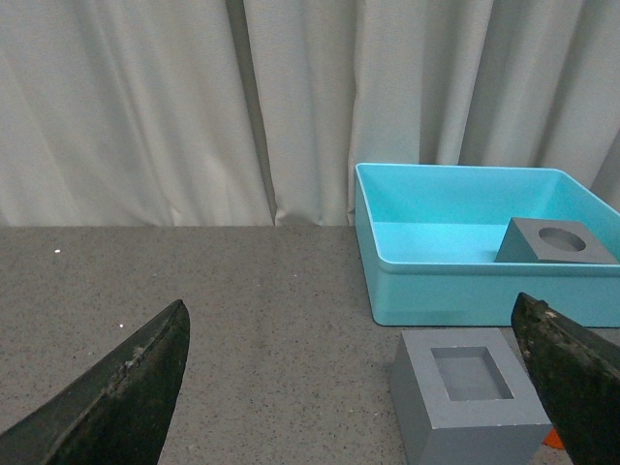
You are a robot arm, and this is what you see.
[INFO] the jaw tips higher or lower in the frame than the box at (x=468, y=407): Higher
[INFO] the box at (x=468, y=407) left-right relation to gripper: Right
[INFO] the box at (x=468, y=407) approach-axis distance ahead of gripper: 10.4 cm
